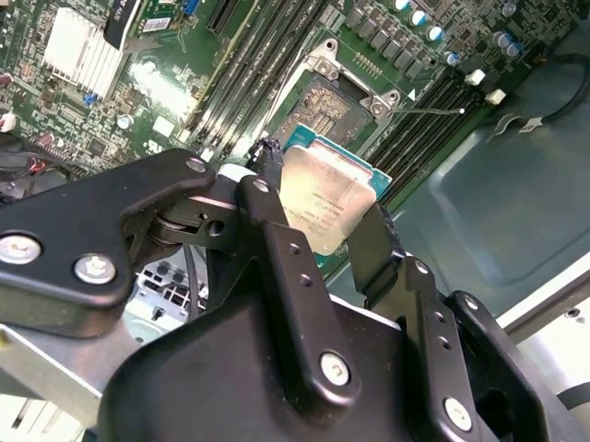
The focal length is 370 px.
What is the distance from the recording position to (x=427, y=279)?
119 mm

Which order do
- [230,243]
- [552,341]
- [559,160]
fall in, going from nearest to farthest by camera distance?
1. [230,243]
2. [559,160]
3. [552,341]

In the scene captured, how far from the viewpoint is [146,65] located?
0.822 feet

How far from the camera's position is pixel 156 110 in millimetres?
267

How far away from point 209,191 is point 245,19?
17.4 cm

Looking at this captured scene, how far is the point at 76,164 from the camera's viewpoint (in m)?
0.290

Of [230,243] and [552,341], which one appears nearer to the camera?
[230,243]

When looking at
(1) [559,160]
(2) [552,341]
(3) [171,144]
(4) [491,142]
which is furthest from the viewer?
(2) [552,341]

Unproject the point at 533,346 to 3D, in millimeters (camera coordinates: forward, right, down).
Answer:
(329, 218, 117)

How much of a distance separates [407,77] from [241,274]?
0.211 metres

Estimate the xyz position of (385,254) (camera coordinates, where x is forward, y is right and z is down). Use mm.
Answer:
(133, 33, 13)

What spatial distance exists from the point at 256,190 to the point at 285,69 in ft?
0.546

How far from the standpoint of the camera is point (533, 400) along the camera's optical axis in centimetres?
8.6

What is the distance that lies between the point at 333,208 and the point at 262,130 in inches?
5.20

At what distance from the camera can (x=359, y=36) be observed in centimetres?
23.6

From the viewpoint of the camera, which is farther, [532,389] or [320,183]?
[320,183]

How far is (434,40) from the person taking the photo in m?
0.235

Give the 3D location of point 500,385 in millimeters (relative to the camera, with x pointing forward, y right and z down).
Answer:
(95, 54, 44)

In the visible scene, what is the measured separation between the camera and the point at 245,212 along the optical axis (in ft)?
0.332

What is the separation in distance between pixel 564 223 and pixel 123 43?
23.1 cm

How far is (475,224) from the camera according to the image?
0.218 m

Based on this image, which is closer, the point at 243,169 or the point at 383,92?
the point at 243,169
